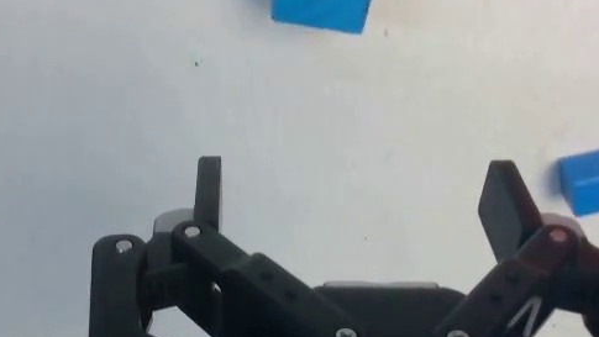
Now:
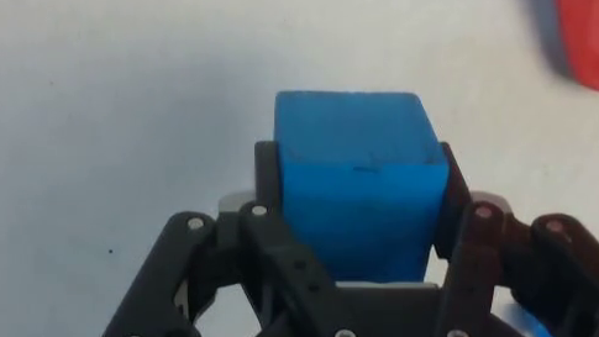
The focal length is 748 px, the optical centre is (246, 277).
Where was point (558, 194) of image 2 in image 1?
out of view
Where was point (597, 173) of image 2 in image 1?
out of view
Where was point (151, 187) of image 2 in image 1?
[247, 5]
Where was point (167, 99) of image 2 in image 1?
out of view
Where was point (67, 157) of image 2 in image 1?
out of view
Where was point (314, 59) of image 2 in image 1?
out of view
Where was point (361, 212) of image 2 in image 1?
out of view
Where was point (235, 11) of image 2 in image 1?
out of view
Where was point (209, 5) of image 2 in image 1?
out of view
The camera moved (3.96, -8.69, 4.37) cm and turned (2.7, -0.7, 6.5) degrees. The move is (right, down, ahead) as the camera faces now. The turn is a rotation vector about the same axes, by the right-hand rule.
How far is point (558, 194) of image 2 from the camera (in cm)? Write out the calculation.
In image 1: out of view, so can't triangulate
Estimated depth ≈ 41.1 cm
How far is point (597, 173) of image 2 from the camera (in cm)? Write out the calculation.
In image 1: out of view, so can't triangulate
Estimated depth ≈ 40.4 cm
